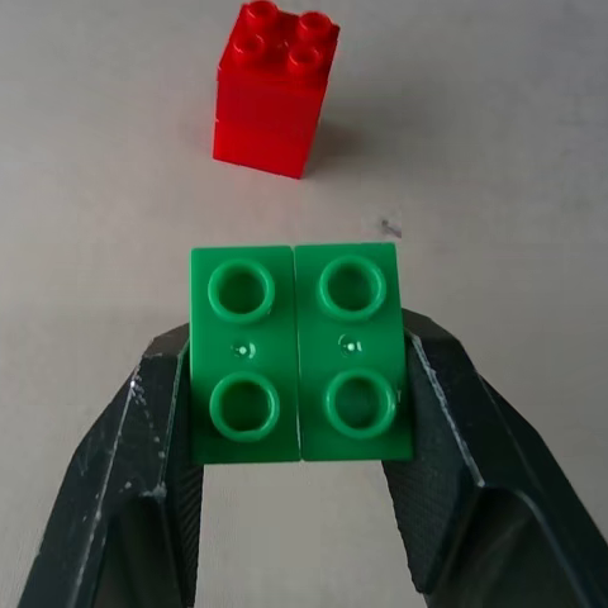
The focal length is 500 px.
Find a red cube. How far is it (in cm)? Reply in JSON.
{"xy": [278, 57], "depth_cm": 14.5}
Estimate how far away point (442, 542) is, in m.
0.064
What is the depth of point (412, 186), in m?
0.172
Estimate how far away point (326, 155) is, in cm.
17.7
